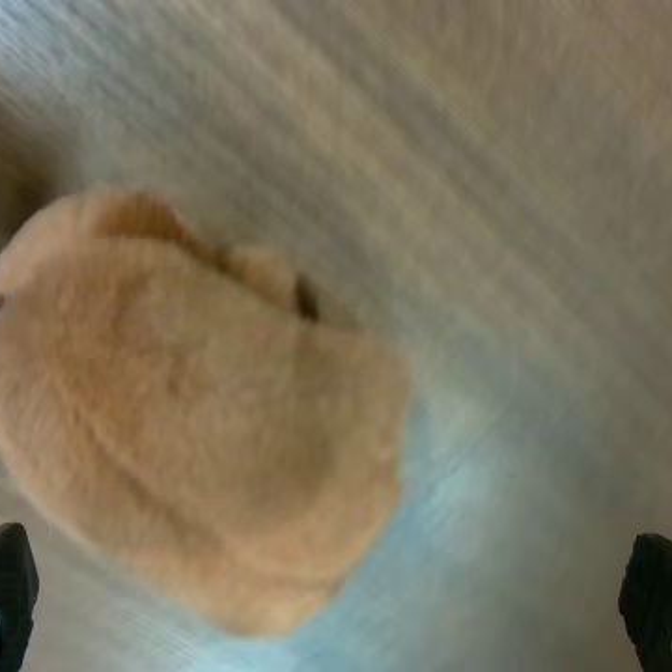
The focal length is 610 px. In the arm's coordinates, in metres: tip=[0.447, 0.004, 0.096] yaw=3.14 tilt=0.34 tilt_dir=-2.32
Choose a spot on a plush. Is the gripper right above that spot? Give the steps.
Plush: pixel (185, 411)
Where the gripper would land: (308, 488)
Gap right in the picture: about -0.023 m
Gap up in the picture: about 0.018 m
Picture right, in the arm's axes = (cos(yaw), sin(yaw)) = (cos(3.14), sin(3.14)) = (-1.000, 0.002)
Picture up, in the arm's axes = (-sin(yaw), cos(yaw)) = (-0.002, -1.000)
Move = gap right * picture right + gap up * picture up = -0.023 * (-1.000, 0.002) + 0.018 * (-0.002, -1.000) = (0.023, -0.018) m
Goal = tip + move = (0.447, 0.004) + (0.023, -0.018) = (0.470, -0.014) m
Length of the move = sqrt(0.023^2 + (-0.018)^2) = 0.029 m
Lined up (within 0.02 m)? 0.029 >= 0.02, so no
